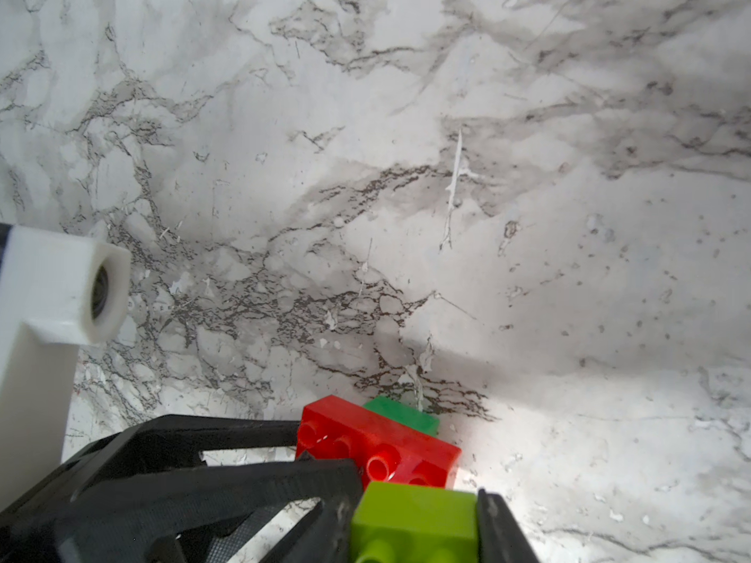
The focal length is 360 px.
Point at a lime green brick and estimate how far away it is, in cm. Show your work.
Position in the image: (412, 524)
Edge pixels: (351, 558), (477, 562)
Apparent span = √((477 − 351)² + (562 − 558)²) = 126 px
Physical span ≈ 2.7 cm
Distance from the camera = focal length × physical span ÷ apparent span = 360 × 2.7 ÷ 126 = 7.7 cm
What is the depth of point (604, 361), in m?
0.136
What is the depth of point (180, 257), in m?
0.229
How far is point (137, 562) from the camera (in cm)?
8.7
